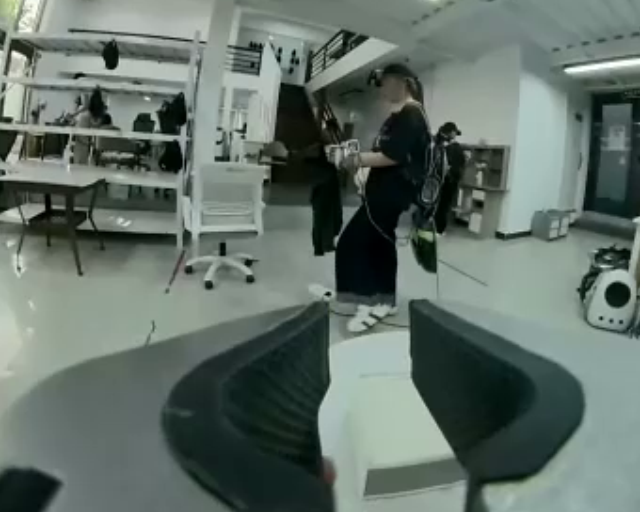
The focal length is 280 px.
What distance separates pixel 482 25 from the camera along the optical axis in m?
2.27

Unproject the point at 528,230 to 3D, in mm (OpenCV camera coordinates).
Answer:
(2885, -194, 3389)

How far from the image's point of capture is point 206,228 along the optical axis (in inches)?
75.77

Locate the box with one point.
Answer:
(400,437)

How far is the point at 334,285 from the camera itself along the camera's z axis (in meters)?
2.24

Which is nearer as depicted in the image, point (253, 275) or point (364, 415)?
point (364, 415)

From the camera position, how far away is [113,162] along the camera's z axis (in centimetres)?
276.0

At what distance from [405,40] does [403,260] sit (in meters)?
2.82

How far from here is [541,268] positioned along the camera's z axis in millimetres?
2481

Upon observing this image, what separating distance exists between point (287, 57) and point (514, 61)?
400.7 centimetres

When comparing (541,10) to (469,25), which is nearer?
(541,10)

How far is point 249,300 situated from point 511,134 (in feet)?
11.61

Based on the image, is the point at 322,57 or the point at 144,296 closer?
the point at 144,296

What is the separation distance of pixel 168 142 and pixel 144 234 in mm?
938

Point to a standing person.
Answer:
(381, 192)

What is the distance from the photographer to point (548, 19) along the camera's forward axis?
1786mm

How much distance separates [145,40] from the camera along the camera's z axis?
192.6 centimetres

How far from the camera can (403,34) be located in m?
2.79

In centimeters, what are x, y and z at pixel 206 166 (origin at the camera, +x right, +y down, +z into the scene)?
(-77.7, -55.8, 181.8)
